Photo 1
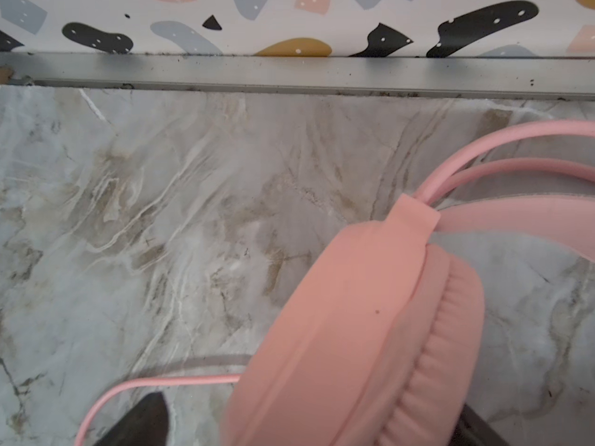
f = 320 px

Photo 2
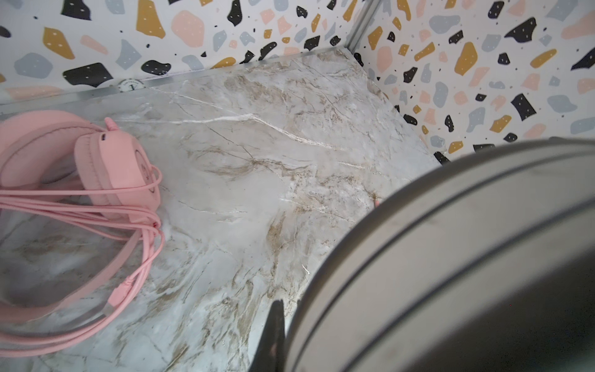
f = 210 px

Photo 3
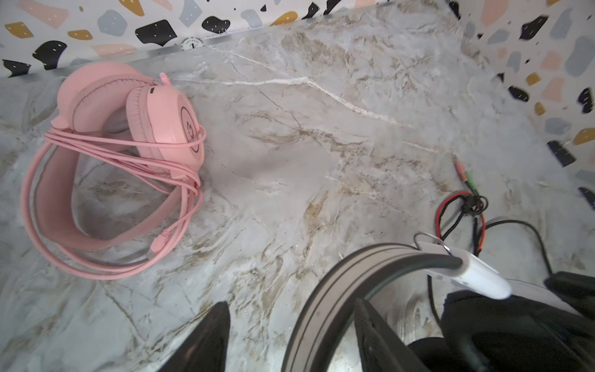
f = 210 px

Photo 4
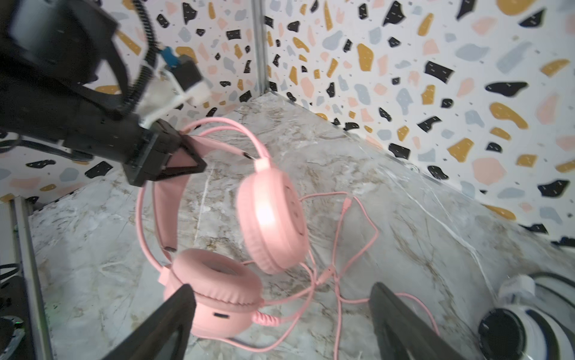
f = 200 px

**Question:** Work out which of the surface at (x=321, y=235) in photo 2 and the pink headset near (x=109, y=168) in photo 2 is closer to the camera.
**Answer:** the pink headset near (x=109, y=168) in photo 2

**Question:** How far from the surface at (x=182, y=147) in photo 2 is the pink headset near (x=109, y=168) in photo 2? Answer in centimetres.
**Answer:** about 14.4 centimeters

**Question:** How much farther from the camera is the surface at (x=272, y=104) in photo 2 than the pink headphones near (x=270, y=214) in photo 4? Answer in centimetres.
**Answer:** 26.6 centimeters

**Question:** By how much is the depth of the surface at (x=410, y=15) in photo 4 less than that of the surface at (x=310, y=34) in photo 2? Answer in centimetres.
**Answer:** 15.3 centimeters

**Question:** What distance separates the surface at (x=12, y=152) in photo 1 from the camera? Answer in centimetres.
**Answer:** about 22.5 centimeters

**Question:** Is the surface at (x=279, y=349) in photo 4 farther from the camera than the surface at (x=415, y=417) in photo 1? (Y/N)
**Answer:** Y

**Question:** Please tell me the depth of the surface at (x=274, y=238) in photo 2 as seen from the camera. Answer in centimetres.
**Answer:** about 33.8 centimeters

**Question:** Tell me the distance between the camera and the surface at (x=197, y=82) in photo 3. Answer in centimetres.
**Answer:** about 34.1 centimeters

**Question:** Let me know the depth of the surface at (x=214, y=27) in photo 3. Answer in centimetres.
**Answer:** about 38.0 centimeters

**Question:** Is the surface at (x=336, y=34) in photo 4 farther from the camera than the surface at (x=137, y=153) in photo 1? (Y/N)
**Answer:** Y

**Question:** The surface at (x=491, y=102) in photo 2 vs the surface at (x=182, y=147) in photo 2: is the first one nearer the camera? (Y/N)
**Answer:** N

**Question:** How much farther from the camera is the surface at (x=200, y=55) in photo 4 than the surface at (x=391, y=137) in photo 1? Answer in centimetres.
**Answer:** 41.2 centimeters

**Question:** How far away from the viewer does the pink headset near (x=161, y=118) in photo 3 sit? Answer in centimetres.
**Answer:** about 21.5 centimeters

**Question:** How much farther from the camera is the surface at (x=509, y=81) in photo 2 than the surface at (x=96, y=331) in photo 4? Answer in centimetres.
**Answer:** 16.0 centimeters

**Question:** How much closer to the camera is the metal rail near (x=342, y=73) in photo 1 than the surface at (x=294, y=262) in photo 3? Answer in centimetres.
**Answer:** 8.8 centimeters

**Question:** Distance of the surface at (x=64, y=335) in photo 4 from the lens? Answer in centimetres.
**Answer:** about 30.3 centimeters

